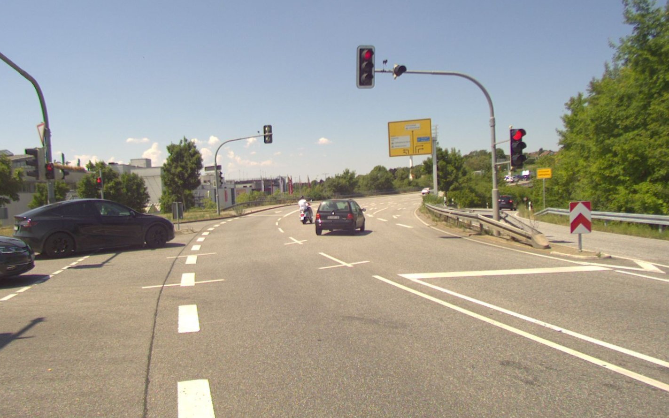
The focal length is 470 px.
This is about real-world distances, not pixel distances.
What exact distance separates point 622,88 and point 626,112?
5543 mm

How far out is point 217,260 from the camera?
12363 mm

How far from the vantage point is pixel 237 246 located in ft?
53.9

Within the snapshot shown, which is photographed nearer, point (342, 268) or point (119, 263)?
point (342, 268)

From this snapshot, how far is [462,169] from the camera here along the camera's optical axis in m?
58.7

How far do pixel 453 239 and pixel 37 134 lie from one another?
1576 cm

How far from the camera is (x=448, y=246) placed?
1582 cm

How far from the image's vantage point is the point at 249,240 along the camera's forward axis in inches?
747

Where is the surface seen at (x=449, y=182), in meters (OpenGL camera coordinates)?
(13.32, 3.06, -57.06)

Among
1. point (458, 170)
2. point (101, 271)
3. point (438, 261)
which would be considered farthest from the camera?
point (458, 170)

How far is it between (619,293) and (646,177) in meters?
16.7

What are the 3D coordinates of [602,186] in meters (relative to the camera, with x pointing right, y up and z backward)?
(12.08, 1.02, -22.70)

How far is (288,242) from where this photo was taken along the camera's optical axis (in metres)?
17.7

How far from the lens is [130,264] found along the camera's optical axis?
38.4 feet

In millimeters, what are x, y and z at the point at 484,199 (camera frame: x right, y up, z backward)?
(21876, 1359, -71645)

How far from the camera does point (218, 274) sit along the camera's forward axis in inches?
385

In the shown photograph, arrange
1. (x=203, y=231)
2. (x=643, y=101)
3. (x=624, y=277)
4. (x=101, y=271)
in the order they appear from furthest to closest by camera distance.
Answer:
(x=203, y=231), (x=643, y=101), (x=101, y=271), (x=624, y=277)

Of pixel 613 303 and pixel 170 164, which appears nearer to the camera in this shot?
pixel 613 303

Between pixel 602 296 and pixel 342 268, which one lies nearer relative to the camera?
pixel 602 296

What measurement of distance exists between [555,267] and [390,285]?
4523 mm

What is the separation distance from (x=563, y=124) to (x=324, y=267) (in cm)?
3163

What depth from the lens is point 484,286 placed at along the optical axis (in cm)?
829

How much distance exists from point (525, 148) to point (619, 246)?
4.33 m
